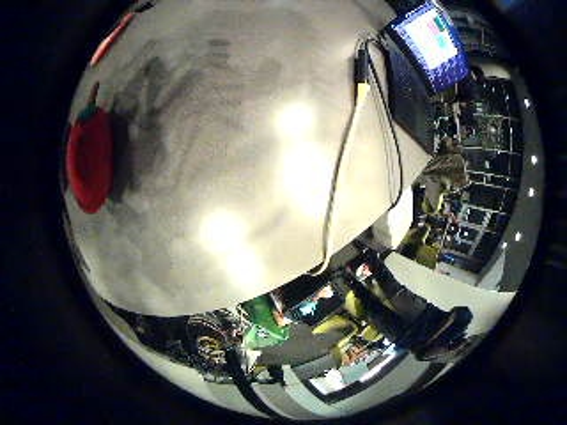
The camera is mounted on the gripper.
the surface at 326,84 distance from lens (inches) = 5
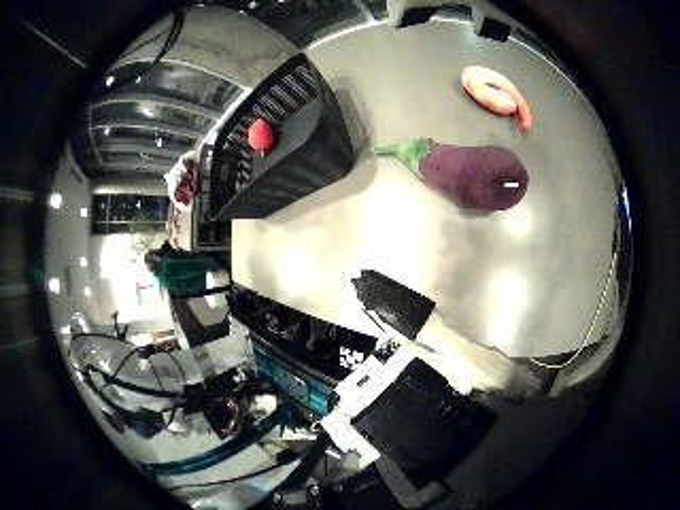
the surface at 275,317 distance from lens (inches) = 16
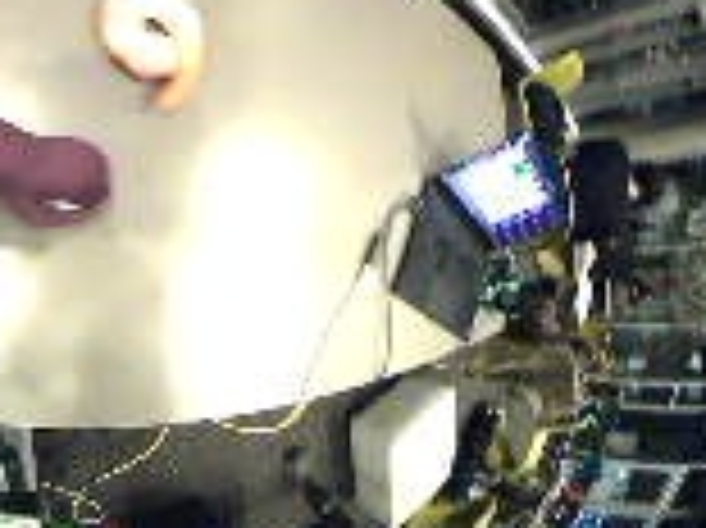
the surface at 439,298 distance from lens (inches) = 30
